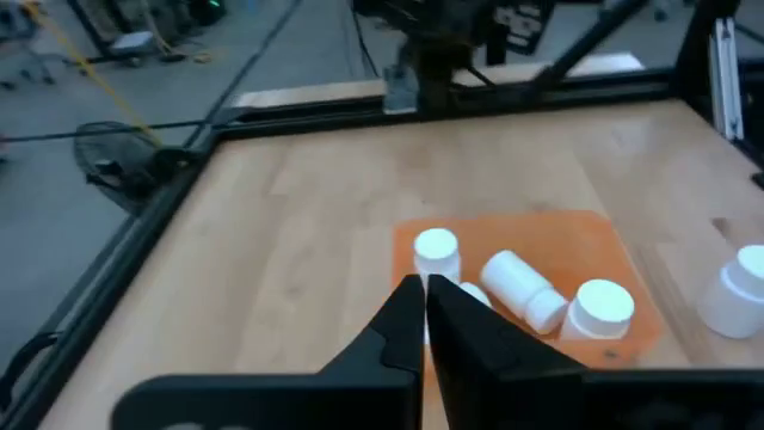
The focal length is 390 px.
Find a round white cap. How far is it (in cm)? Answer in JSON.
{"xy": [603, 303], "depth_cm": 26.4}
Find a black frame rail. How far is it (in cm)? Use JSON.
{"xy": [550, 91], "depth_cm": 59.2}
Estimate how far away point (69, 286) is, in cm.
166.9
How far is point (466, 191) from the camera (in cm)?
47.7
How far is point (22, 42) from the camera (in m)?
3.37
